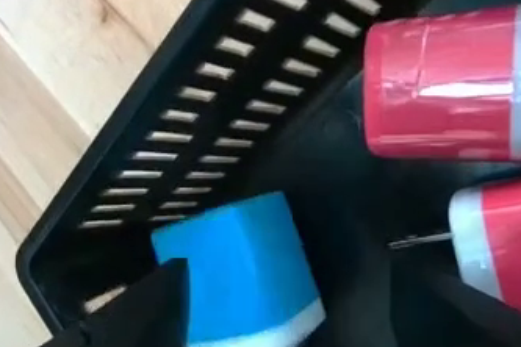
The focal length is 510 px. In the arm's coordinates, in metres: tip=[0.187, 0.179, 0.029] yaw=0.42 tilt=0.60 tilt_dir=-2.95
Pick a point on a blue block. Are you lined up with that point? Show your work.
Blue block: pixel (235, 283)
Spot straight below the gripper: (372, 237)
Error right in the image ≈ -0.023 m
Error up in the image ≈ -0.008 m
Image right, in the arm's axes = (cos(yaw), sin(yaw)) = (cos(0.42), sin(0.42)) = (0.913, 0.408)
Image up, in the arm's axes = (-sin(yaw), cos(yaw)) = (-0.408, 0.913)
Move = error right * image right + error up * image up = -0.023 * (0.913, 0.408) + (-0.008) * (-0.408, 0.913) = (-0.018, -0.017) m
New position = tip + move = (0.187, 0.179) + (-0.018, -0.017) = (0.169, 0.162) m
Distance to move = sqrt((-0.018)^2 + (-0.017)^2) = 0.025 m
Lined up (within 0.02 m)? 0.025 >= 0.02, so no
